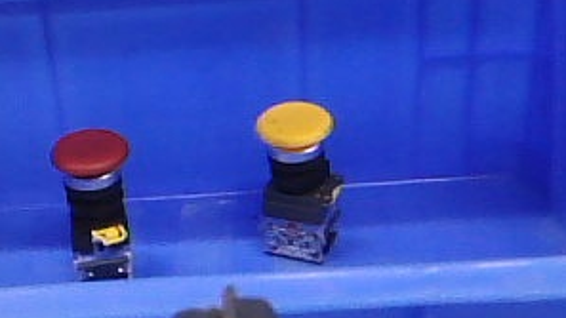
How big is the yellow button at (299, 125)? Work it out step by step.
Physical size ~ 3.8 cm
Opposite edges: (256, 125), (334, 125)
Apparent size = 334 - 256 = 78 px
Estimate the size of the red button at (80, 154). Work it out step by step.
Physical size ~ 3.7 cm
Opposite edges: (52, 154), (128, 154)
Apparent size = 128 - 52 = 76 px
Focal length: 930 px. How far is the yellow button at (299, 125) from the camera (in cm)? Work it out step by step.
Distance = focal length * physical size / apparent size = 930 * 3.8 / 78 = 45.3 cm
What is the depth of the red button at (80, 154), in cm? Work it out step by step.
Distance = focal length * physical size / apparent size = 930 * 3.7 / 76 = 45.3 cm
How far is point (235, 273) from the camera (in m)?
0.480
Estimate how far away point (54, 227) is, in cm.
52.8
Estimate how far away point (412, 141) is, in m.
0.530
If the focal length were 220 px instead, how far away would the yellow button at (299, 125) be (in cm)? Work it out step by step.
Distance = focal length * physical size / apparent size = 220 * 3.8 / 78 = 10.7 cm
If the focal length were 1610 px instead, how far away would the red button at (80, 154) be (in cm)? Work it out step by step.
Distance = focal length * physical size / apparent size = 1610 * 3.7 / 76 = 78.4 cm
